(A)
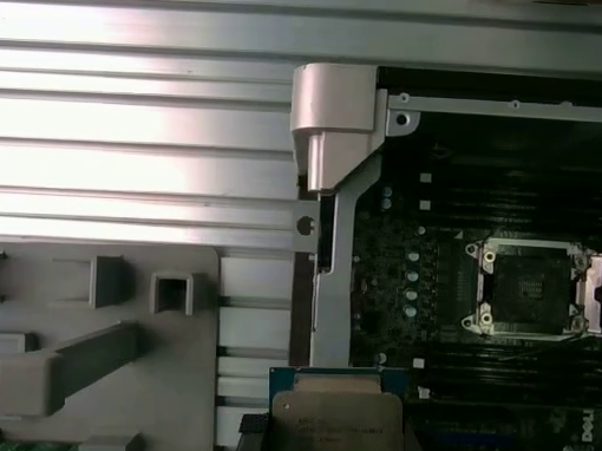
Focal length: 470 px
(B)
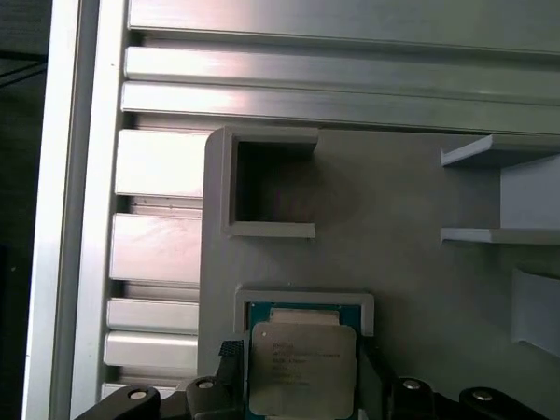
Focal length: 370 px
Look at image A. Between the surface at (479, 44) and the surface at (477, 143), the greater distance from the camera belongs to the surface at (479, 44).
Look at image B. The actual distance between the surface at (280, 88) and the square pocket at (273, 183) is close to 47 millimeters.
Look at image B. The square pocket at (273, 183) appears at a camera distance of 168 millimeters.
